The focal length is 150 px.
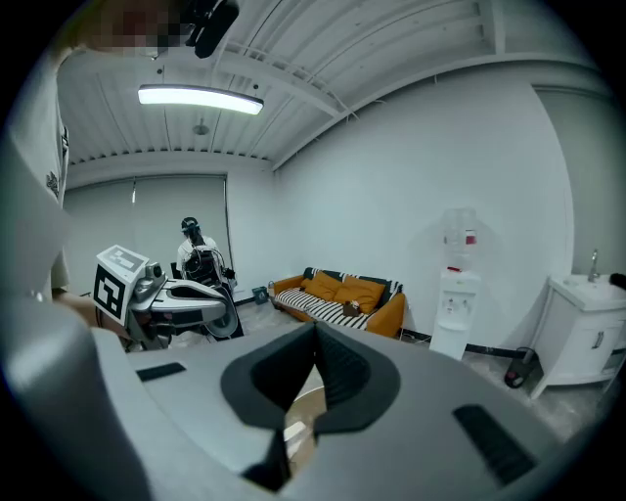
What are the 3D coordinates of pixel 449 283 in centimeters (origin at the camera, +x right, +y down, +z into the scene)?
(100.0, 24.3, 86.6)

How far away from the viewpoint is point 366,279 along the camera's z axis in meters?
1.769

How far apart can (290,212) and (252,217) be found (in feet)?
2.566

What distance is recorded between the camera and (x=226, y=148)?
2208 millimetres

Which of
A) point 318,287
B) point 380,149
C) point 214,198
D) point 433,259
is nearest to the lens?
point 433,259

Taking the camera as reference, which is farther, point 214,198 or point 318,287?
point 214,198

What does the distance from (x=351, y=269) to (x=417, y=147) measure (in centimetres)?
163.9

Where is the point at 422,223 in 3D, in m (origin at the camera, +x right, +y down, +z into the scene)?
(1.044, -0.264, 1.252)

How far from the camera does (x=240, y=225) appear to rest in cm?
275.4

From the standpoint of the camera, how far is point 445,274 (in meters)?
0.928

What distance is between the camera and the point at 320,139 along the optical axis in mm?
2080

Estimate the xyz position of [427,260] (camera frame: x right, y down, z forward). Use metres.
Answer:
(1.105, 0.100, 1.245)

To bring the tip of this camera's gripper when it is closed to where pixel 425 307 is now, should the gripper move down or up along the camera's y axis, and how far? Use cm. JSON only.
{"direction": "down", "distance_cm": 54.5}

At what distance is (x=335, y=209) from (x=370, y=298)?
1284 mm

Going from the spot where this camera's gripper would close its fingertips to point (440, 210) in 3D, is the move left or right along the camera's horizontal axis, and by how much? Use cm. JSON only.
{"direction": "right", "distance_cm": 116.3}

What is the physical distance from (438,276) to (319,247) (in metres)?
1.714

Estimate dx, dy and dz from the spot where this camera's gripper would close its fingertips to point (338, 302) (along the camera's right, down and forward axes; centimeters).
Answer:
(29.7, 58.3, 162.5)

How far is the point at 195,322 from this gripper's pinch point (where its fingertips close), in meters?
0.163

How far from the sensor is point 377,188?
1.556 m

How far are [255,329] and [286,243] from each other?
186.2 cm

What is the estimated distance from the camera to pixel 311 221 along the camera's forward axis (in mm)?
2496

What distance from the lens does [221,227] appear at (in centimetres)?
268.9

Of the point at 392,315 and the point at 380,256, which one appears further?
the point at 380,256

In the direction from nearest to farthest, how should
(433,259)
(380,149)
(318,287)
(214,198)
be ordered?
(433,259) < (380,149) < (318,287) < (214,198)

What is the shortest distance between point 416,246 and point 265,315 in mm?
2408

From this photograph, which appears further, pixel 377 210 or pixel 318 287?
pixel 318 287

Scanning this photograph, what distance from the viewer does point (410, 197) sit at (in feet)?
4.261
